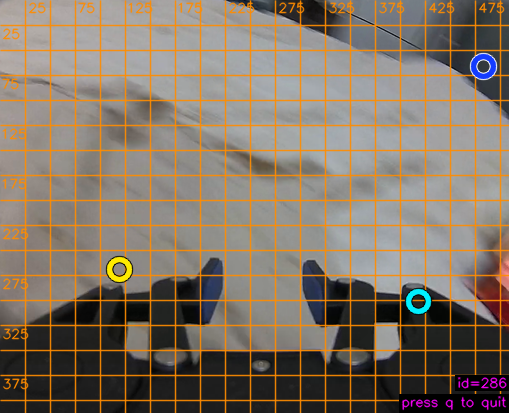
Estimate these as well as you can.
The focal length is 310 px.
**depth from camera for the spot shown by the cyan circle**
approx. 8.1 centimetres

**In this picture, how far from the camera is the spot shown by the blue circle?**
approx. 106.9 centimetres

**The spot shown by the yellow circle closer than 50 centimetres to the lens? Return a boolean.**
true

